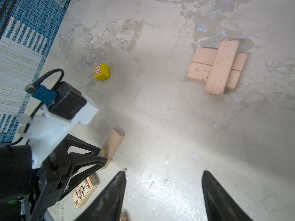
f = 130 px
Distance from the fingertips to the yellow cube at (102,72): 27.3 centimetres.
